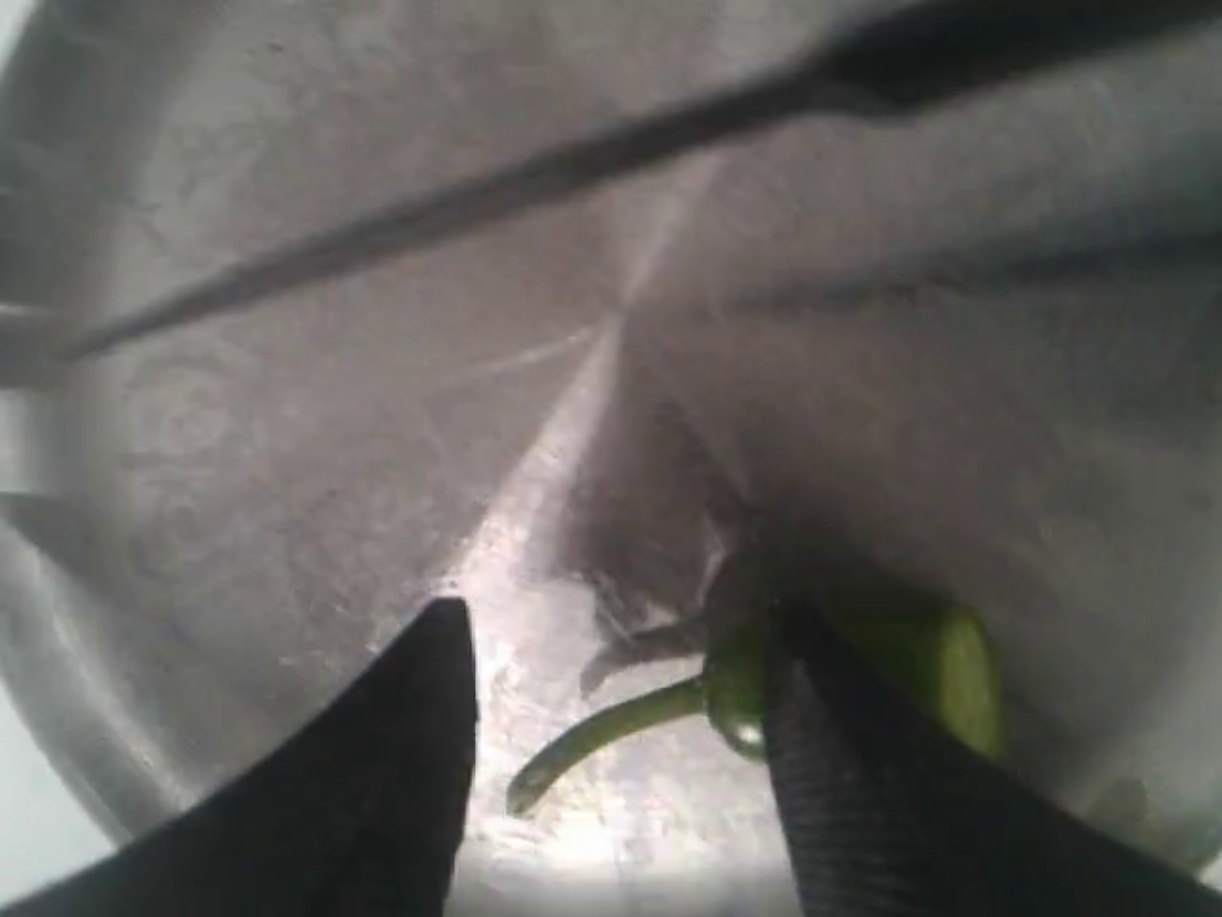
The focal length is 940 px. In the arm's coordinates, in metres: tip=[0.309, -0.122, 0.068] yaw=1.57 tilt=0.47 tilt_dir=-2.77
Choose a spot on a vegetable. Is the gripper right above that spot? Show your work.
Vegetable: pixel (936, 654)
Where the gripper would land: (667, 615)
Error right in the image ≈ 0.045 m
Error up in the image ≈ -0.003 m
Image right, in the arm's axes = (cos(yaw), sin(yaw)) = (cos(1.57), sin(1.57)) = (0.001, 1.000)
Image up, in the arm's axes = (-sin(yaw), cos(yaw)) = (-1.000, 0.001)
Move = error right × image right + error up × image up = 0.045 × (0.001, 1.000) + (-0.003) × (-1.000, 0.001) = (0.003, 0.045) m
New position = tip + move = (0.309, -0.122) + (0.003, 0.045) = (0.312, -0.077) m
Distance to move = √(0.003² + 0.045²) = 0.045 m
Lined up (within 0.02 m)? 0.045 ≥ 0.02, so no
